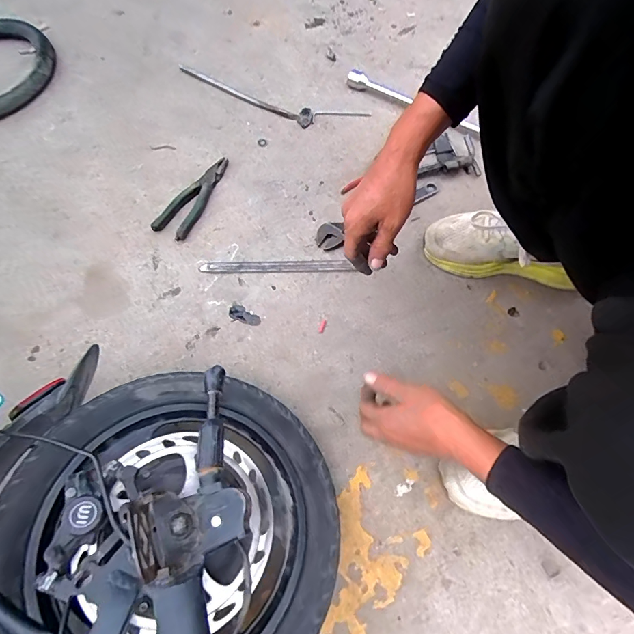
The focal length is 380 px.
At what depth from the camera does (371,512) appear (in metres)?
0.498

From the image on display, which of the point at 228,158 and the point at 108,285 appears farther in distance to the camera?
the point at 228,158

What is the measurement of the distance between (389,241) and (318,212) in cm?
27.2

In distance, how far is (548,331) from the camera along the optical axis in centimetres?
59.4

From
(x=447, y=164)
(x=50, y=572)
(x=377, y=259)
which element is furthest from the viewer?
(x=447, y=164)

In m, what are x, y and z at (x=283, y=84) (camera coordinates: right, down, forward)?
(-0.071, -0.499, 0.823)

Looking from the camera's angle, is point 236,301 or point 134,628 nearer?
point 134,628

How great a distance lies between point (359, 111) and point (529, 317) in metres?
0.527

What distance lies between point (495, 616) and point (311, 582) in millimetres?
237

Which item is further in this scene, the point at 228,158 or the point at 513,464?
the point at 228,158

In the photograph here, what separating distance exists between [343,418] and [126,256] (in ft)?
1.448

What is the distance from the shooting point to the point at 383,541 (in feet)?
1.592

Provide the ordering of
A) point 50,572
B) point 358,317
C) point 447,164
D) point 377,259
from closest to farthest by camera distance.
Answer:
point 50,572 < point 377,259 < point 358,317 < point 447,164

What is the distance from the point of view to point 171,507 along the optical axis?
34.7 cm

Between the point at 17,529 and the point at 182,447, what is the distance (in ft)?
0.506

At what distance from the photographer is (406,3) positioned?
0.962m

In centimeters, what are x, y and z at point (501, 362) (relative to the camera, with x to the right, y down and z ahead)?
(27.5, 6.8, 57.5)

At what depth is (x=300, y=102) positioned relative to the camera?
2.639 ft

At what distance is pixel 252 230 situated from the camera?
0.670 m

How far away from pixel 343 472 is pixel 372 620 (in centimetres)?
16.6

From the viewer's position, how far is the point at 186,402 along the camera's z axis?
459mm

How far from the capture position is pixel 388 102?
0.803 m

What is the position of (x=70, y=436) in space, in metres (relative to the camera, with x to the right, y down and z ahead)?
(-0.260, 0.126, 0.404)
